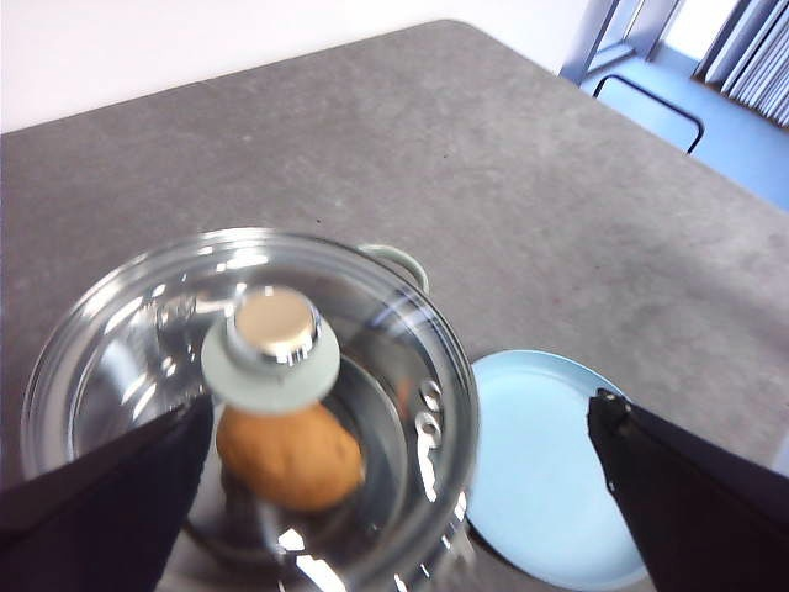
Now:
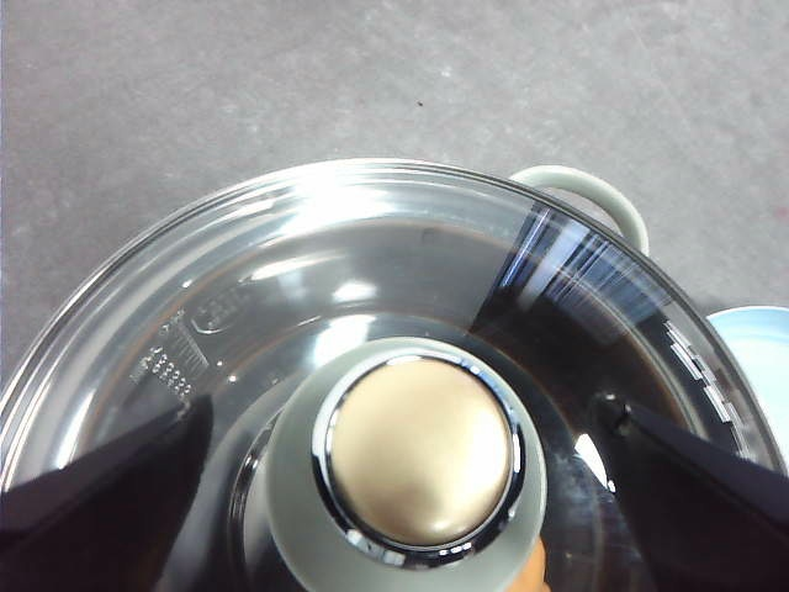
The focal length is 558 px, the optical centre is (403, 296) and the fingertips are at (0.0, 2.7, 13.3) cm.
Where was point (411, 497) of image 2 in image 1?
[266, 334]
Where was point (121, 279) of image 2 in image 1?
[120, 282]
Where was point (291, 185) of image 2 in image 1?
[226, 242]
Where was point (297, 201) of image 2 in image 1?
[228, 250]
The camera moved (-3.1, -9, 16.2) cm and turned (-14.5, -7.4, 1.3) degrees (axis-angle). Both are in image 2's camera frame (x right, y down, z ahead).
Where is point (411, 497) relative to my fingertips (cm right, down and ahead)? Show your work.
Match in image 1: (266, 334)
Lens distortion: small
Corrected for the turn = (266, 334) rotated by (14.5, 7.4, -1.3) degrees = (339, 194)
Parallax in y = 194 - 497 = -303 px
Pixels from centre = 194 - 296 = -102 px
Depth = (focal length · move down - pixels from centre · move ahead) / parallax = (558 · (-9) - (-102) · 16.2) / (-303) = (-5022 - (-1652.4)) / (-303) = -3369.6 / (-303) = 11.1 cm
Right of the camera = (x - centre x) · depth / focal length = (411 - 403) · 11.1 / 558 = 0.2 cm
Down from the camera = (y - centre y) · depth / focal length = (497 - 296) · 11.1 / 558 = 4.0 cm
From the fingertips = (right, down, depth) - fingertips = (0.2, 4.0, 11.1) - (0.0, 2.7, 13.3) = (0.2, 1.3, -2.2) cm
Between the fingers? yes
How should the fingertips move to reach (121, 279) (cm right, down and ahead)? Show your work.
Match in image 1: (120, 282)
Lens distortion: small
Corrected for the turn = (120, 282) rotated by (14.5, 7.4, -1.3) degrees = (195, 147)
Parallax in y = 147 - 279 = -132 px
Pixels from centre = 147 - 296 = -149 px
Depth = (focal length · move down - pixels from centre · move ahead) / parallax = (558 · (-9) - (-149) · 16.2) / (-132) = (-5022 - (-2413.8)) / (-132) = -2608.2 / (-132) = 19.8 cm
Right of the camera = (x - centre x) · depth / focal length = (121 - 403) · 19.8 / 558 = -10.0 cm
Down from the camera = (y - centre y) · depth / focal length = (279 - 296) · 19.8 / 558 = -0.6 cm
From the fingertips = (right, down, depth) - fingertips = (-10.0, -0.6, 19.8) - (0.0, 2.7, 13.3) = (-10.0, -3.3, 6.5) cm
Between the fingers? no
